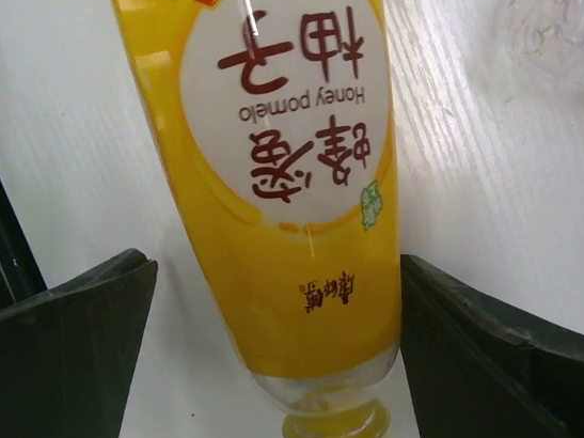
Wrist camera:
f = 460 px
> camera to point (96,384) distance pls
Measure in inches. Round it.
4 in
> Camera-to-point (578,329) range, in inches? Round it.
6 in
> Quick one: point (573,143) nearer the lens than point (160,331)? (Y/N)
Y
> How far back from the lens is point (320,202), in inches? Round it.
4 in
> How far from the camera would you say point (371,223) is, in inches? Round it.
4 in
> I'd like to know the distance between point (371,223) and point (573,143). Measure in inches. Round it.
3 in
